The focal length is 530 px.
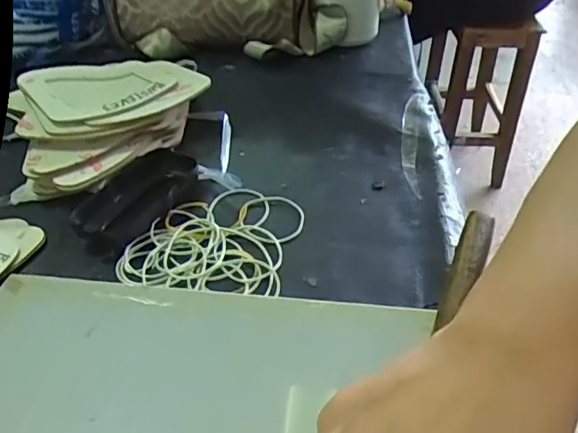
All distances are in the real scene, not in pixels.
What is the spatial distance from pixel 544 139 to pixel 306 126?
1.566 meters

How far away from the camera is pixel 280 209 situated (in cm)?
43.0

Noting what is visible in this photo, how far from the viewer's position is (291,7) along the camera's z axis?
0.599 metres

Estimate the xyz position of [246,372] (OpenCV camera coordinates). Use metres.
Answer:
(-0.023, 0.082, 0.279)

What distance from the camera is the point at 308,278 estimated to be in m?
0.373

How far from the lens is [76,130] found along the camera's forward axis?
446mm

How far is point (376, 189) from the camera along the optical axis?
451 millimetres

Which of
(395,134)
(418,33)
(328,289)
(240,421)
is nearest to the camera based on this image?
(240,421)

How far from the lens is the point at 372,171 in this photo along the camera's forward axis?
47.0cm

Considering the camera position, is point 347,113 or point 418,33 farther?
point 418,33

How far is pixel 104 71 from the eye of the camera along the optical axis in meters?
0.515

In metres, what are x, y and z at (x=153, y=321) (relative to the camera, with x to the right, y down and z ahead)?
(-0.082, 0.064, 0.320)

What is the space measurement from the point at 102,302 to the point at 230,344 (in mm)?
99

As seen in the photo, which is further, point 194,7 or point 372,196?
point 194,7

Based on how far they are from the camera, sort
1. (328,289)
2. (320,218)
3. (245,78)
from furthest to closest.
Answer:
(245,78) > (320,218) > (328,289)

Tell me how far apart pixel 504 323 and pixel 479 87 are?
177.3 centimetres

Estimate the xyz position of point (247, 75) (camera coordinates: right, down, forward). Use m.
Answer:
(-0.047, -0.160, 0.604)

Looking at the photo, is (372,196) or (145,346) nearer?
(145,346)

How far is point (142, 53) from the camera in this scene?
0.611 meters

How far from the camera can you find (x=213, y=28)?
62.4 centimetres

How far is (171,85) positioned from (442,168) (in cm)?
26.0

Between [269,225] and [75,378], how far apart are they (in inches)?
7.12

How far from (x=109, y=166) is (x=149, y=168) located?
0.035 metres
